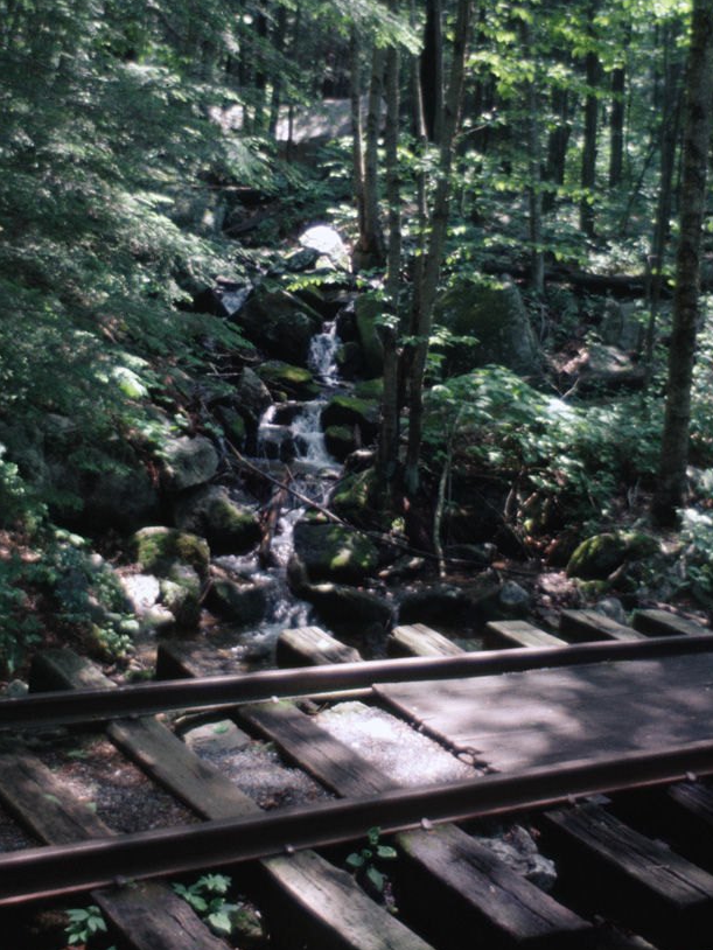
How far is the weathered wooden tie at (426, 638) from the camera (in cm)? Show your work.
Edge pixels: (388, 649), (464, 650)
Real size ≈ 42.5 cm
Size in the image = √((464 − 388)² + (650 − 649)²) = 76 px
Focal length ≈ 940 px
Distance = focal length × real size ÷ size in the image = 940 × 42.5 ÷ 76 = 525.7 cm
